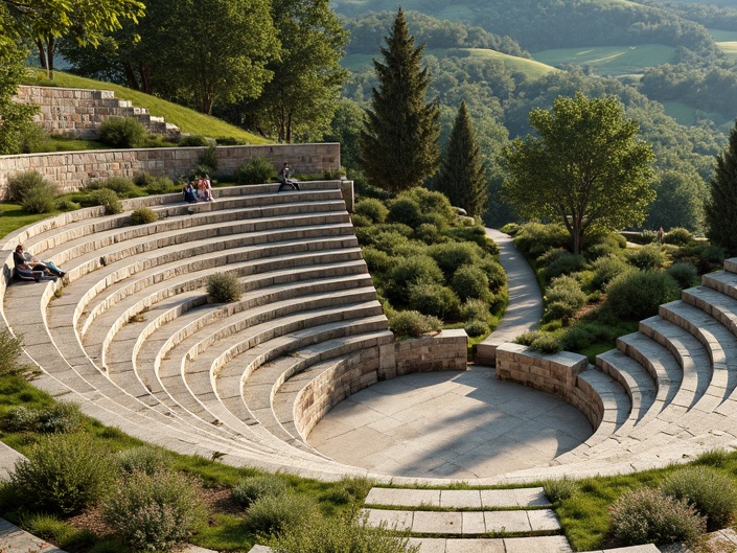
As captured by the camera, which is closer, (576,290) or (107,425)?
(107,425)

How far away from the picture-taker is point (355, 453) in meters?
13.6

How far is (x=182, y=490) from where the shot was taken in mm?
7119

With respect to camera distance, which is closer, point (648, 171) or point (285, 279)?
point (285, 279)

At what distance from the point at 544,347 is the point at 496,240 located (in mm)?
14011

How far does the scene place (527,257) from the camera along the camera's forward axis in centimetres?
2767

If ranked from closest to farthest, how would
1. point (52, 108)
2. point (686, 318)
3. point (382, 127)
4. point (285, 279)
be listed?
point (686, 318) → point (285, 279) → point (52, 108) → point (382, 127)

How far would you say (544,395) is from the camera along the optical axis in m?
16.1

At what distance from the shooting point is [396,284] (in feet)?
67.2

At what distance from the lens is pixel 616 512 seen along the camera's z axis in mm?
6674

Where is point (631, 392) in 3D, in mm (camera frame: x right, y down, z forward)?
(5580, 2461, 13751)

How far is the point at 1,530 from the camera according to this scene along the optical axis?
702 cm

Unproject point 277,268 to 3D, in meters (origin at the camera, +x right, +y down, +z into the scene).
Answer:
(-2.34, -0.25, 19.19)

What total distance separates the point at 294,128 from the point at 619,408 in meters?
33.5

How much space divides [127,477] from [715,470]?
21.5 ft

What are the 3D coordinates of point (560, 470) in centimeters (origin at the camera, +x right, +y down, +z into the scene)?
(274, 275, 938)

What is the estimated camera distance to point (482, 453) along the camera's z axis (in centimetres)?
1315

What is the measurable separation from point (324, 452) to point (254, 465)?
5218 mm

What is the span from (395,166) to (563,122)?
9.46 m

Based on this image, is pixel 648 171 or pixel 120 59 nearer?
pixel 648 171

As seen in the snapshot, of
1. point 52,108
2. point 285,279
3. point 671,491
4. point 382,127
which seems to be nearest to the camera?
point 671,491

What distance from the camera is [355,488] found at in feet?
26.2

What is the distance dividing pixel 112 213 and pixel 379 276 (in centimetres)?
751
